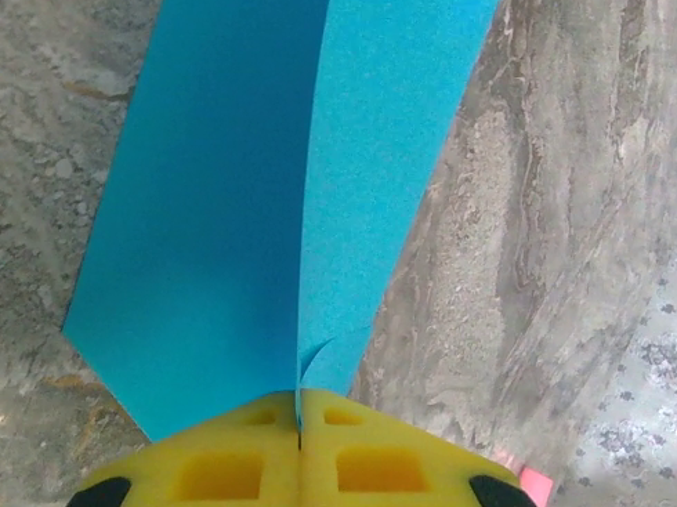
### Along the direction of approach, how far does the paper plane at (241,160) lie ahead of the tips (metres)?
About 0.015 m

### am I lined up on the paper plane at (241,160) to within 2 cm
No

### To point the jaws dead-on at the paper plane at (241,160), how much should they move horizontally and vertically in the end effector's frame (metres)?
0.009 m to the left, 0.042 m up

